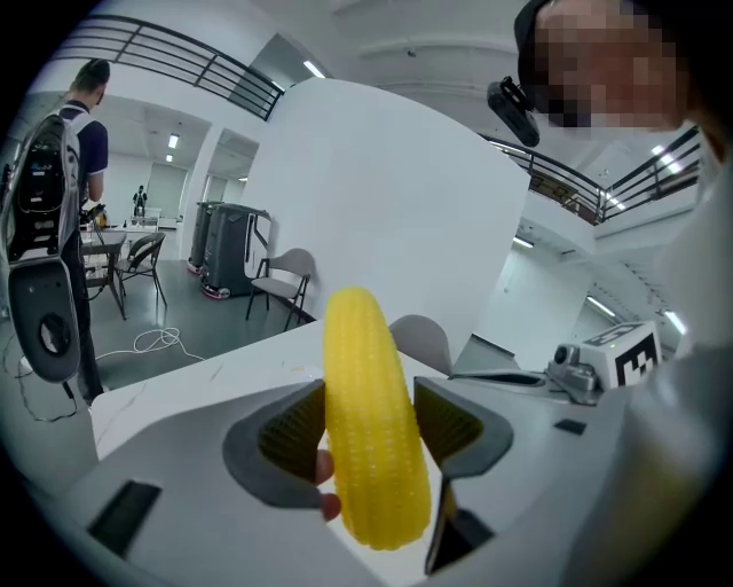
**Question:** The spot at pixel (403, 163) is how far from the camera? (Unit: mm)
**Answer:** 1291 mm

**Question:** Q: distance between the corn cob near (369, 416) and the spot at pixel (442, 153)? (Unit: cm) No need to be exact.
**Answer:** 175 cm

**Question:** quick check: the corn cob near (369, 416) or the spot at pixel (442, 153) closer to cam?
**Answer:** the corn cob near (369, 416)

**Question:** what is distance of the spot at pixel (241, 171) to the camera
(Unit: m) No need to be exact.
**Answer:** 4.57 m

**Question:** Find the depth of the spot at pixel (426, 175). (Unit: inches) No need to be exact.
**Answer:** 48 in

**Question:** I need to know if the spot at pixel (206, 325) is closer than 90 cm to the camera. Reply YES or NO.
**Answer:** NO

